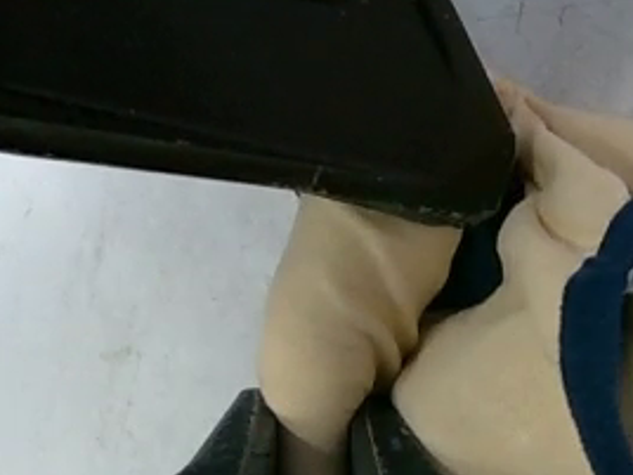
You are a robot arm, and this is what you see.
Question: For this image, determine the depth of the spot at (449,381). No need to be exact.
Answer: 13 centimetres

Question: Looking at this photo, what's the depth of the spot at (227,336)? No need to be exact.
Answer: 19 centimetres

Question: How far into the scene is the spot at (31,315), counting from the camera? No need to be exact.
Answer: 25 centimetres

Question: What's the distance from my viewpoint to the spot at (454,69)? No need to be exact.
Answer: 12 centimetres

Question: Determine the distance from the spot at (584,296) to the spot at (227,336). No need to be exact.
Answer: 10 centimetres

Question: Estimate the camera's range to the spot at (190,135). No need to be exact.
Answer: 11 centimetres

